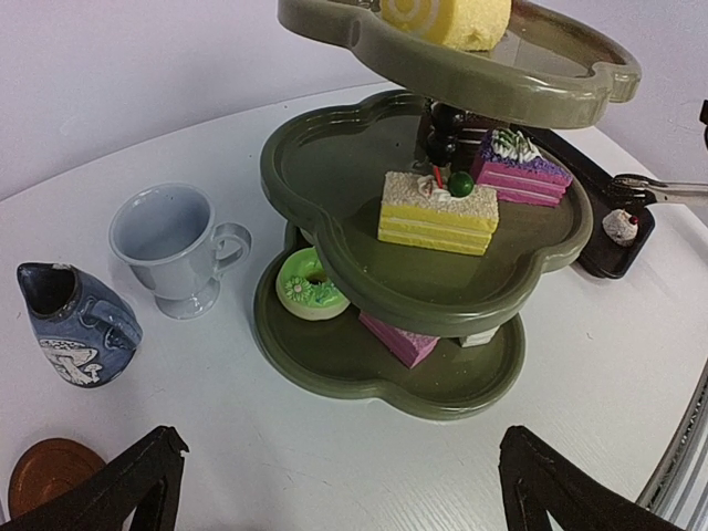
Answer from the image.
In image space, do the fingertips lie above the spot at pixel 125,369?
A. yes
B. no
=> B
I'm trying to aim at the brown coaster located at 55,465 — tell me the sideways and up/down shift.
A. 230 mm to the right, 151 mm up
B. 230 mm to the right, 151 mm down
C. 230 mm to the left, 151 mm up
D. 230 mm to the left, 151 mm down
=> D
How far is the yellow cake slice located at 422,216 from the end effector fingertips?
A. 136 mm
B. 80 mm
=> A
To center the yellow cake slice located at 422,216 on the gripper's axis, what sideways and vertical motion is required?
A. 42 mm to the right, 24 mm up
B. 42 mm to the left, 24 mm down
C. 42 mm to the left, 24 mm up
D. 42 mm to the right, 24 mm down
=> A
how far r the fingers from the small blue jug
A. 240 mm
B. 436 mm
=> A
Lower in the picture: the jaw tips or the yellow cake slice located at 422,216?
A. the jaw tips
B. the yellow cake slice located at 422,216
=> A
